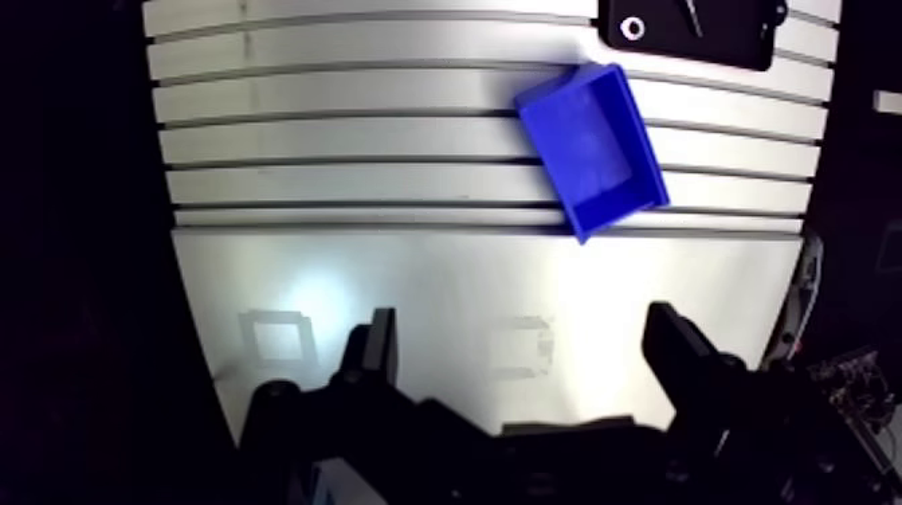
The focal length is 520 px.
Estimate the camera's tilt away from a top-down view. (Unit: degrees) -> Approximately 25 degrees
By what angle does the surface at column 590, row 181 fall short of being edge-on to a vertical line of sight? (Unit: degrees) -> Approximately 88 degrees
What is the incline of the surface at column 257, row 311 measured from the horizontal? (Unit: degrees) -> Approximately 0 degrees
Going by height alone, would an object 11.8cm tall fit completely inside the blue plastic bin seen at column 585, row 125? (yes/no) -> No
